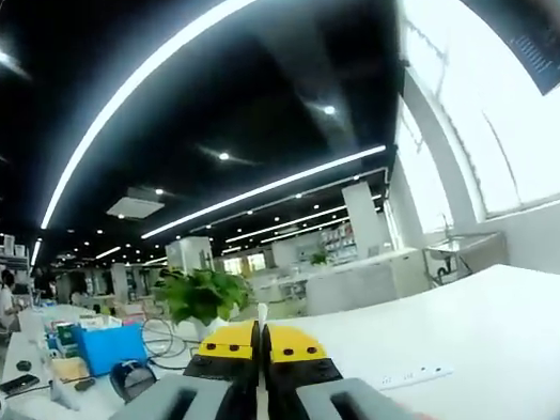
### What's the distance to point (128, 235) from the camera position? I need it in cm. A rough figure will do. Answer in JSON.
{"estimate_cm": 471}

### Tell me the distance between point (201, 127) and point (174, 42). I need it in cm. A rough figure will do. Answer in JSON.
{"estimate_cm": 146}

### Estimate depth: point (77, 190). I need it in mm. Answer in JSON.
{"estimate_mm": 2832}

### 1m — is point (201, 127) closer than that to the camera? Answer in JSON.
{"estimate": false}

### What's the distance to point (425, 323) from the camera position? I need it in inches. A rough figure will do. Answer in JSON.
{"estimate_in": 19}

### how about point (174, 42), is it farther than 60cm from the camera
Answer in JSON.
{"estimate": true}

